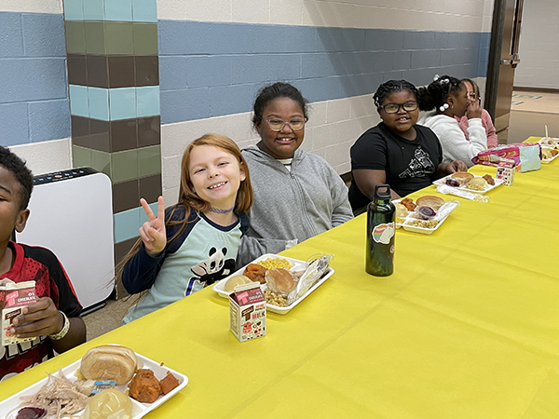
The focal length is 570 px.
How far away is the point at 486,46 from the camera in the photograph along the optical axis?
7.15 m

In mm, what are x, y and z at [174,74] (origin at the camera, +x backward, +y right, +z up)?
(-3159, -581, 752)

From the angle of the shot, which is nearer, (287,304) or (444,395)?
(444,395)

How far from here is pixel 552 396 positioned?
1.01 meters

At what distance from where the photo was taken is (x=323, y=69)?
443cm

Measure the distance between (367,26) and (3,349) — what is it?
4.23 meters

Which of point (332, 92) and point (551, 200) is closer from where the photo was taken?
point (551, 200)

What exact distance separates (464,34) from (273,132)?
5.33m

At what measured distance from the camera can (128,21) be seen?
2643 mm

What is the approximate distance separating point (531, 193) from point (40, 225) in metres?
2.03

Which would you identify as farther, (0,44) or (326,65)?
(326,65)

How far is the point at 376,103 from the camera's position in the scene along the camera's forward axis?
113 inches

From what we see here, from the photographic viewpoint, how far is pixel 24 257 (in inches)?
53.7

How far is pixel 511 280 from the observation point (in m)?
1.49

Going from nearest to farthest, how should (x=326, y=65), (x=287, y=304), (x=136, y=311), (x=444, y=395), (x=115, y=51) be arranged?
(x=444, y=395) → (x=287, y=304) → (x=136, y=311) → (x=115, y=51) → (x=326, y=65)

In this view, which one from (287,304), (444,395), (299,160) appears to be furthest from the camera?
(299,160)

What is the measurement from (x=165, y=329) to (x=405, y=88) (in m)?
1.96

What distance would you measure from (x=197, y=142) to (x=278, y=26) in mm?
2415

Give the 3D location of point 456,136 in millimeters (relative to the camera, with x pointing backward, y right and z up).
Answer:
(-3180, 992, 411)

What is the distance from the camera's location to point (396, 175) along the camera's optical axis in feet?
9.22

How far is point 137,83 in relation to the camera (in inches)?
109

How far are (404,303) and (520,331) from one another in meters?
0.26

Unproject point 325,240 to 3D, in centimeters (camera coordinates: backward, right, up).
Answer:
(-180, 15, -10)
